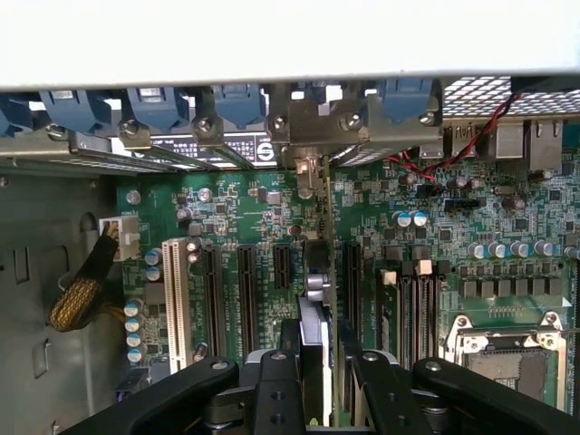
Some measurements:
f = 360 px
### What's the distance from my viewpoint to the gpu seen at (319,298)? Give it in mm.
151 mm

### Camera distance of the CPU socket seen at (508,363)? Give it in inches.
8.5 in

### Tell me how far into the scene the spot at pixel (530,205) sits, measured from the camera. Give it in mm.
211 mm

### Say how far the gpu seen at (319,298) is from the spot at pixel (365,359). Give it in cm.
4.8 cm

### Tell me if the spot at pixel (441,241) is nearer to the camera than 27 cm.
yes

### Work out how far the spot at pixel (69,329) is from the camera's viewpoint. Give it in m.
0.149 m

